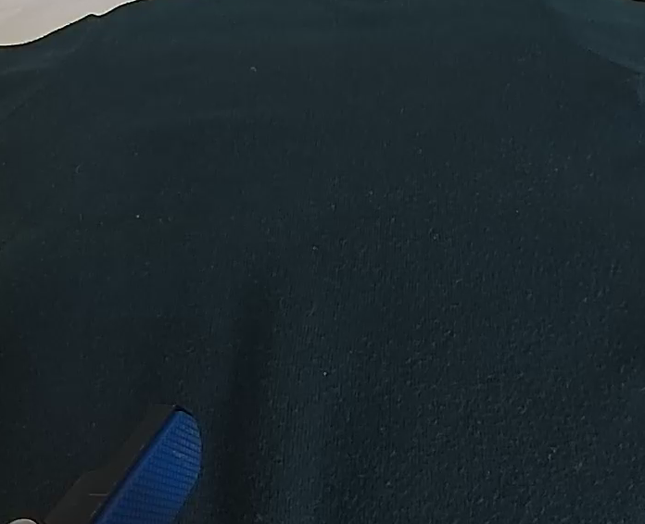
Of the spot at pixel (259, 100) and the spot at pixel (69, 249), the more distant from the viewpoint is the spot at pixel (259, 100).
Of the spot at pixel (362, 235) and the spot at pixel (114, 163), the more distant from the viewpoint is the spot at pixel (114, 163).
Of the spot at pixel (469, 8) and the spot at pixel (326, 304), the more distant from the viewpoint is the spot at pixel (469, 8).
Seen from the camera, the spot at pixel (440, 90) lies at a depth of 0.315 meters.
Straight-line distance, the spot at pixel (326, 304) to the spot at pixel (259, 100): 0.155 meters.
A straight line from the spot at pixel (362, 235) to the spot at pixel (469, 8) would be 0.223 meters long.
